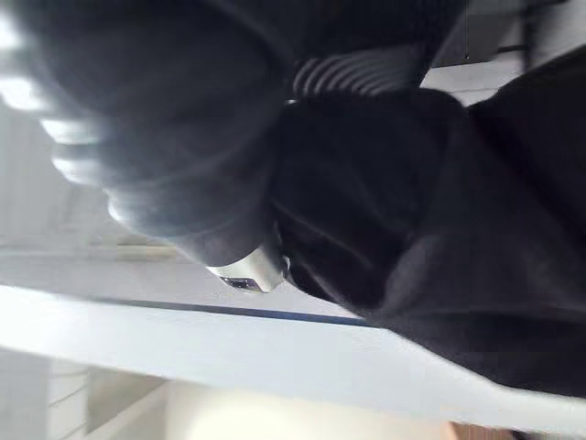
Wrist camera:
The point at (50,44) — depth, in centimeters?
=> Around 3 centimeters.
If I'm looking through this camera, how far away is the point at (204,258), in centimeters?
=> Its depth is about 7 centimeters.
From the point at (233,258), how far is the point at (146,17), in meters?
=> Roughly 0.05 meters in a straight line.
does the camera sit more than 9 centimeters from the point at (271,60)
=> No.
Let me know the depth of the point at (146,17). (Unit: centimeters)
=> The camera is 4 centimeters from the point at (146,17).
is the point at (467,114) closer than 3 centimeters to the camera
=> No.
